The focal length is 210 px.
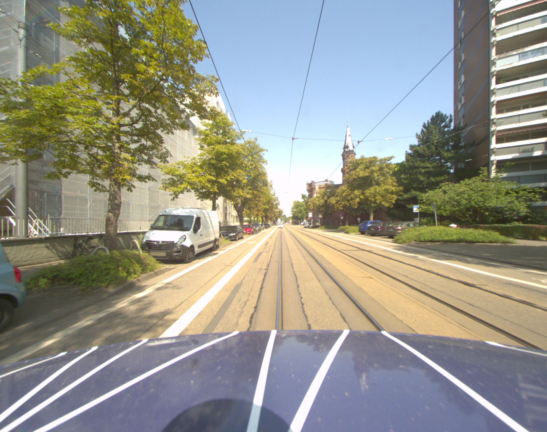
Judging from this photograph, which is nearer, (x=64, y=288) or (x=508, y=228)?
(x=64, y=288)

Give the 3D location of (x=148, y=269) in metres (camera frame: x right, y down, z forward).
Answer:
(-4.03, 1.74, 6.84)

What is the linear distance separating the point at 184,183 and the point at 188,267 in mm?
7867

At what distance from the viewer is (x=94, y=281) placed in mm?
5387

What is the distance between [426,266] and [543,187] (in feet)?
67.5

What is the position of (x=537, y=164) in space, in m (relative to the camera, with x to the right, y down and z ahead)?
(24.63, -4.75, 20.09)

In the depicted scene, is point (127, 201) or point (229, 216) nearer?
point (127, 201)

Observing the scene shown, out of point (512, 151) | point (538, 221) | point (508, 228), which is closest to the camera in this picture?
point (508, 228)

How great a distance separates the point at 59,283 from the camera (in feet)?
17.4

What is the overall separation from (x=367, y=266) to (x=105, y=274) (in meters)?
8.74

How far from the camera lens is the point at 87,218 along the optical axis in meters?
18.2

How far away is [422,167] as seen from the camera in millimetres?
25510

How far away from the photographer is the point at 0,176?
548 inches

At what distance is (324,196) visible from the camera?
5316 centimetres

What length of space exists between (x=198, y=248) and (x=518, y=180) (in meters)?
27.8

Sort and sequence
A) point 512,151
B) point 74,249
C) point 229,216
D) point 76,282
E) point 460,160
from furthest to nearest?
point 229,216, point 460,160, point 512,151, point 74,249, point 76,282

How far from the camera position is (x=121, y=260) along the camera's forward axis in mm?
6294

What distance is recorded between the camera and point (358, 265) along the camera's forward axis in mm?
8729

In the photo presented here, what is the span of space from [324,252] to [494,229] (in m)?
14.3

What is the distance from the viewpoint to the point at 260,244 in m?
15.9

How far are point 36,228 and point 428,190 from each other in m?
33.6

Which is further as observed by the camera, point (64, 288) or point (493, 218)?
point (493, 218)

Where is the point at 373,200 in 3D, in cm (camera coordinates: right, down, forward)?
(1223, -190, 2623)
